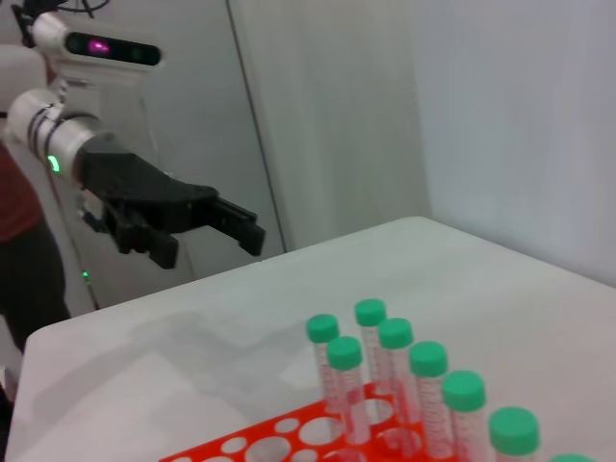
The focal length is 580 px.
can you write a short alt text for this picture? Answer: a robot arm with a black gripper reaches over a table holding green-capped clear tubes in a red rack.
What is the distance between the camera and the spot at (513, 368)? No need to be exact. Answer: About 21 inches
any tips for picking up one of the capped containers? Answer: grip it gently near the cap and lift it straight up so it doesn't knock its neighbours.
How far from the camera would you say the tubes seen at (345, 377) is? No need to be exact. Answer: About 15 inches
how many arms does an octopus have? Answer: eight
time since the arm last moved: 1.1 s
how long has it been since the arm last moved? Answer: 1.1 s
Taking depth into account, what's the distance between the tubes seen at (345, 377) and the spot at (285, 225)? No need to be exact. Answer: About 67 inches
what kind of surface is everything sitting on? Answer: it's all on a plain white tabletop with a rounded corner.
